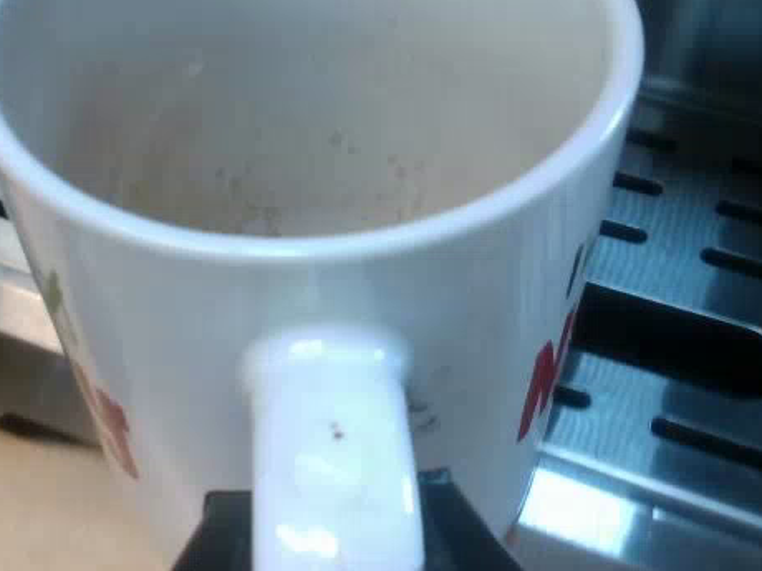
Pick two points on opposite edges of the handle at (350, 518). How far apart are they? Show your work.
Actual span ≈ 1.6 cm
Endpoints: (253, 523), (419, 516)
Span in pixels = sqrt((419 - 253)^2 + (523 - 516)^2) = 166 px
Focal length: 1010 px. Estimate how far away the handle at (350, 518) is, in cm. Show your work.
Depth = focal length * actual span / span in pixels = 1010 * 1.6 / 166 = 9.7 cm
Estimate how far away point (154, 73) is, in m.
0.163
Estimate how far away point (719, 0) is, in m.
0.232
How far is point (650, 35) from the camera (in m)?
0.245
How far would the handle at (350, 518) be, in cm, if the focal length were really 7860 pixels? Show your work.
Depth = focal length * actual span / span in pixels = 7860 * 1.6 / 166 = 75.8 cm
